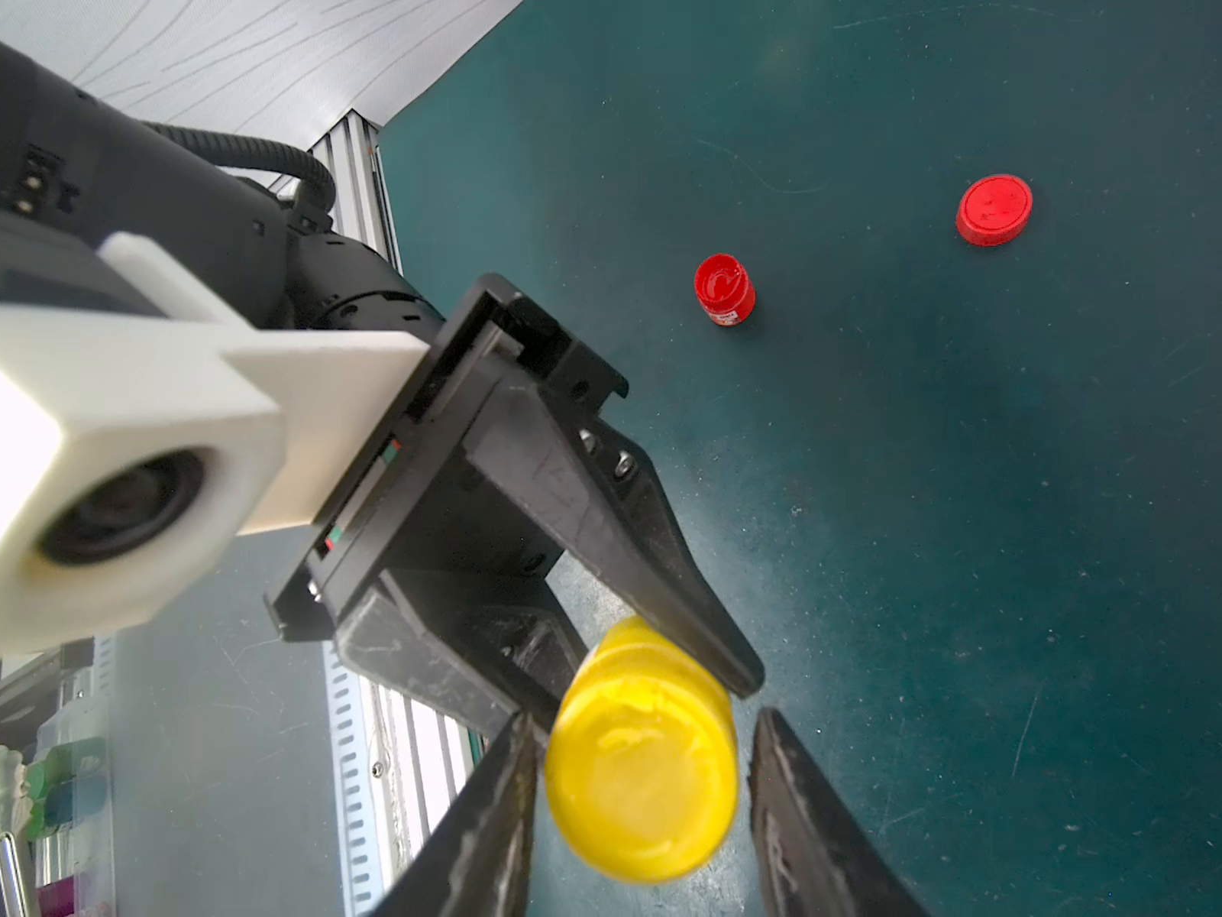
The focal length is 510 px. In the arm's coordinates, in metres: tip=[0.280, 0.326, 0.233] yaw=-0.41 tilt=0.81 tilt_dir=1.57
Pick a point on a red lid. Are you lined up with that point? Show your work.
Red lid: pixel (995, 210)
Where the gripper would land if lowered straight down: (634, 741)
Gap right in the picture ≈ 0.128 m
Gap up in the picture ≈ 0.215 m
Picture right, in the arm's axes = (cos(yaw), sin(yaw)) = (cos(-0.41), sin(-0.41)) = (0.917, -0.399)
Picture up, in the arm's axes = (-sin(yaw), cos(yaw)) = (0.399, 0.917)
Move = gap right * picture right + gap up * picture up = 0.128 * (0.917, -0.399) + 0.215 * (0.399, 0.917) = (0.203, 0.146) m
New position = tip + move = (0.280, 0.326) + (0.203, 0.146) = (0.483, 0.472) m
Distance to move = sqrt(0.203^2 + 0.146^2) = 0.250 m
Lined up (within 0.02 m)? 0.250 >= 0.02, so no
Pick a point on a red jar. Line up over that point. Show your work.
Red jar: pixel (724, 290)
Where the gripper would land if lowered straight down: (634, 741)
Gap right in the picture ≈ -0.018 m, after correcting for the viewing angle (in raw pixels, the point is right of the landing spot)
Gap up in the picture ≈ 0.193 m
Picture right, in the arm's axes = (cos(yaw), sin(yaw)) = (cos(-0.41), sin(-0.41)) = (0.917, -0.399)
Picture up, in the arm's axes = (-sin(yaw), cos(yaw)) = (0.399, 0.917)
Move = gap right * picture right + gap up * picture up = -0.018 * (0.917, -0.399) + 0.193 * (0.399, 0.917) = (0.061, 0.184) m
New position = tip + move = (0.280, 0.326) + (0.061, 0.184) = (0.341, 0.510) m
Distance to move = sqrt(0.061^2 + 0.184^2) = 0.194 m
Lined up before the move (within 0.02 m)? 0.194 >= 0.02, so no
